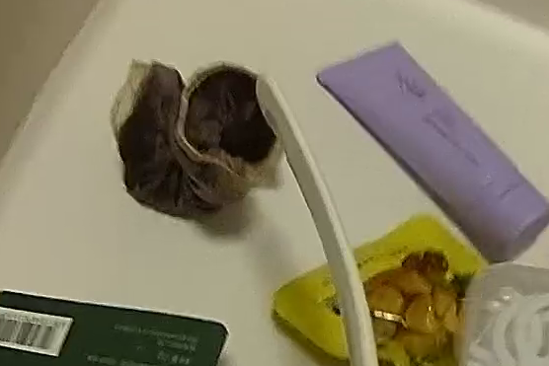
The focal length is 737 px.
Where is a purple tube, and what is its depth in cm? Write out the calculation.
Pixel: (436, 148)
Edge pixels: (408, 175), (470, 116)
Apparent span = sqrt((470 - 408)^2 + (175 - 116)^2) = 86 px
Actual span ≈ 3.5 cm
Distance from the camera = focal length * actual span / apparent span = 737 * 3.5 / 86 = 30.0 cm
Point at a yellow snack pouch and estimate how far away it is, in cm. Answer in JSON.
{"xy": [414, 287], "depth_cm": 25.8}
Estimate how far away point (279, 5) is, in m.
0.324
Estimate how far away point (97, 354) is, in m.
0.205
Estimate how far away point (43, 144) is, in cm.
25.7
